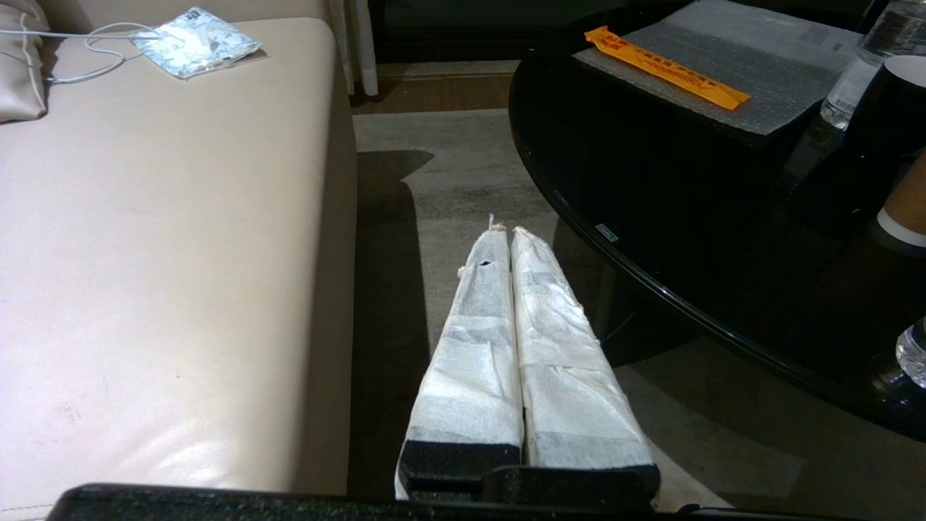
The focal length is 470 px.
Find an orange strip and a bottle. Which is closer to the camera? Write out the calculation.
Orange strip: at (725, 96), depth ≈ 63.3 cm
Bottle: at (895, 38), depth ≈ 52.8 cm
Comparison: 52.8 < 63.3
Closer to the camera: bottle
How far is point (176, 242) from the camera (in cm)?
43.2
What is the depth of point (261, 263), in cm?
42.2
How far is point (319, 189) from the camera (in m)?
0.512
